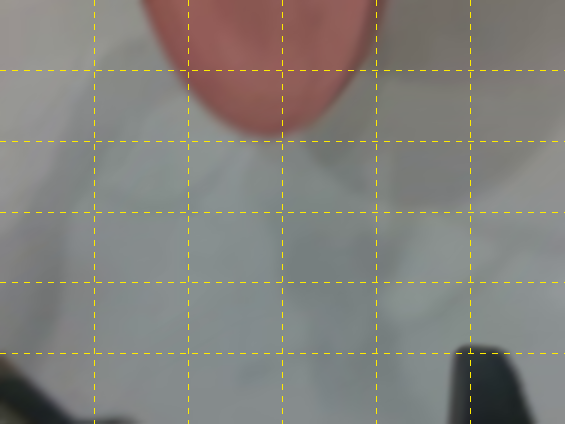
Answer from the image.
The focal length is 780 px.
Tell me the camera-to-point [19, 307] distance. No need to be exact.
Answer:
roughly 24 inches
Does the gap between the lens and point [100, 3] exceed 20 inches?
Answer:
yes
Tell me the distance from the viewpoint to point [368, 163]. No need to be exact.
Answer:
roughly 18 inches
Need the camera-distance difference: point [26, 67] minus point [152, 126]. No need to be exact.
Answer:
roughly 5 inches
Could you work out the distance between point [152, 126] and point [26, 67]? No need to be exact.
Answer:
roughly 8 inches
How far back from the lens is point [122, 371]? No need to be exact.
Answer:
roughly 21 inches
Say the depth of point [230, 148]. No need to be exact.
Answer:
roughly 21 inches
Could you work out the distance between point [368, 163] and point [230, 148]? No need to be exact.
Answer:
roughly 4 inches
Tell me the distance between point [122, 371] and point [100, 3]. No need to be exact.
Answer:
roughly 13 inches
